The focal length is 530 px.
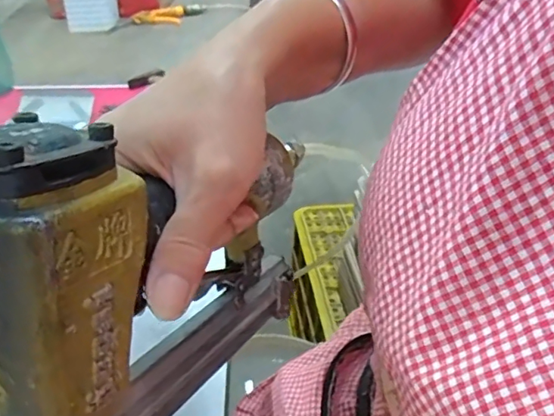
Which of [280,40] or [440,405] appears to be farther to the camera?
[280,40]

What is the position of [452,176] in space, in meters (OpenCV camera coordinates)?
(0.059, -0.011, 0.196)

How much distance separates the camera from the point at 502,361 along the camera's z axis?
161mm

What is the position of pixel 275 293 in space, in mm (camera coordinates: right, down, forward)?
(-2, 56, 348)

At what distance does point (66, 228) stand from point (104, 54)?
1.104 m

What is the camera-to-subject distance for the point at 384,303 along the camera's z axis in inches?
8.27

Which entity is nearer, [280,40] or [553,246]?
[553,246]

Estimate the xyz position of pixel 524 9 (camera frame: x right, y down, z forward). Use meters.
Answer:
(0.080, -0.065, 0.192)

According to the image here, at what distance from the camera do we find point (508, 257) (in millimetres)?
174

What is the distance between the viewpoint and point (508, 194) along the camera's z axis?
0.570ft

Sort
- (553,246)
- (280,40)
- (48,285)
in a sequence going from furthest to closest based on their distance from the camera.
(280,40), (553,246), (48,285)

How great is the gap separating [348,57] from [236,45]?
85 millimetres

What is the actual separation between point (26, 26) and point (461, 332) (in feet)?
4.605

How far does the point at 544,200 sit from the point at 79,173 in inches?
5.42

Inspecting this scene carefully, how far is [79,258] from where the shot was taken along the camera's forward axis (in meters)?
0.151

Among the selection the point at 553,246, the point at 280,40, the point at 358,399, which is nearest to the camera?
the point at 553,246

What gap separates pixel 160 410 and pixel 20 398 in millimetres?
102

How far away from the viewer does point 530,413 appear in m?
0.148

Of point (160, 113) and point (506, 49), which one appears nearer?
point (506, 49)

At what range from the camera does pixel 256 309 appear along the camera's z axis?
330mm

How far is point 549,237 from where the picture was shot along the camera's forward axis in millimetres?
168

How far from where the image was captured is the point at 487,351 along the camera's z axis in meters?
0.165

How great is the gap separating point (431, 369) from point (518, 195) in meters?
0.060
